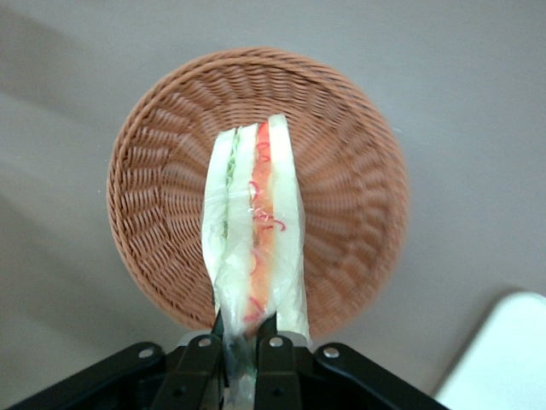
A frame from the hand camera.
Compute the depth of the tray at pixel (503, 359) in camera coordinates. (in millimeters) Depth: 377 millimeters.
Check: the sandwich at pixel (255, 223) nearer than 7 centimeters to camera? no
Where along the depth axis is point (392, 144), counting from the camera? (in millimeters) Around 289 millimeters.
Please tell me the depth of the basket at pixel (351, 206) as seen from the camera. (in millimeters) The depth is 348 millimeters.
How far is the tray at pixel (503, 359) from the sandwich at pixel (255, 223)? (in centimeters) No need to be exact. They're about 38 centimeters apart.
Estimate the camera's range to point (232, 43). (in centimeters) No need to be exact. 34 centimeters, roughly.
